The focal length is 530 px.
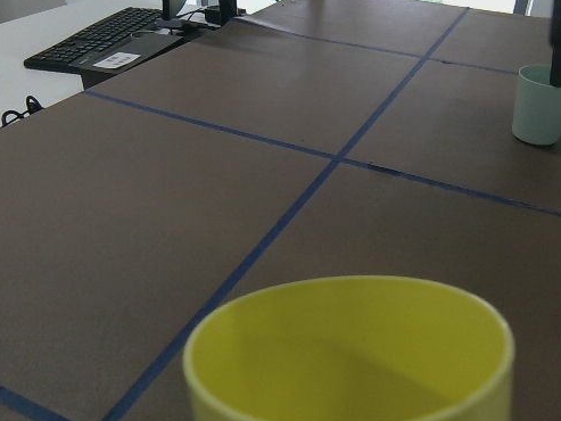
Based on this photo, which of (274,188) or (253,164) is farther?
(253,164)

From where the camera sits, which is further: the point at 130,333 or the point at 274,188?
the point at 274,188

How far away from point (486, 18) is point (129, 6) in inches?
36.71

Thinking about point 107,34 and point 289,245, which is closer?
point 289,245

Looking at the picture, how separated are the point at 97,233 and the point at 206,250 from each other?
107 mm

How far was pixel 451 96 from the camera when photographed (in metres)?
0.769

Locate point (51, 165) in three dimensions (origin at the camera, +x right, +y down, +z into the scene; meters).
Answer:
(-0.254, -0.050, 0.603)

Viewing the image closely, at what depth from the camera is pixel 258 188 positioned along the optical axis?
0.568 meters

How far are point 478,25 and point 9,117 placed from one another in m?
0.908

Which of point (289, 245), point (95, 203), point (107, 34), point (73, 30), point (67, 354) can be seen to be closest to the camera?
point (67, 354)

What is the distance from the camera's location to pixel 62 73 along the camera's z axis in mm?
1053

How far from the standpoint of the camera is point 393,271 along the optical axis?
1.511ft

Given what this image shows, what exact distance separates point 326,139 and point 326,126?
0.036 metres

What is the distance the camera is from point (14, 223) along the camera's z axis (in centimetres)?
51.8

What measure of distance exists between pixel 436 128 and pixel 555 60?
493 millimetres

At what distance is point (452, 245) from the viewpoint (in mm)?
490

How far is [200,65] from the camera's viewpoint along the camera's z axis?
0.857m

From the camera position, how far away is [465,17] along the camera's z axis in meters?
1.114

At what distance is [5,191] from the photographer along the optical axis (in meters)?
0.561

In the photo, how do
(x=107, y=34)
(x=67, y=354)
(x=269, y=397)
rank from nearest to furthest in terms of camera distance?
(x=269, y=397) < (x=67, y=354) < (x=107, y=34)

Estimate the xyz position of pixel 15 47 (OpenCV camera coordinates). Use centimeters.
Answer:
(-57.9, -35.8, 117.7)

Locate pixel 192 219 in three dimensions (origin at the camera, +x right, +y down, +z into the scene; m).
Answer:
(-0.085, 0.008, 0.523)
